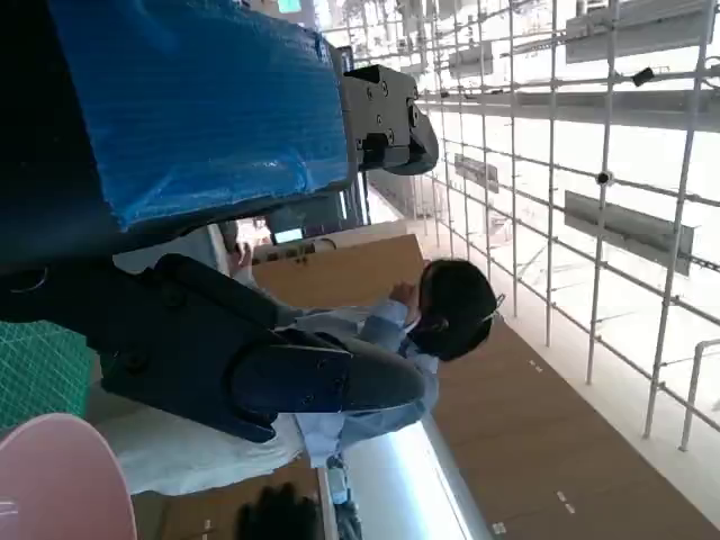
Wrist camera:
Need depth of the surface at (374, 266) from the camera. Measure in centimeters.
About 384.6 cm.

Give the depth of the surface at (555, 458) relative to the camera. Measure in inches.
About 91.0 in.

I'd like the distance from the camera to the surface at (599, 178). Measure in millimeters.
About 2939 mm.

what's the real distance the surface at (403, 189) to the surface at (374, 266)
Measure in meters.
About 1.424 m.

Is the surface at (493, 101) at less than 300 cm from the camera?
Nope.

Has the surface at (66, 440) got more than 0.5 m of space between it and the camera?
Nope.

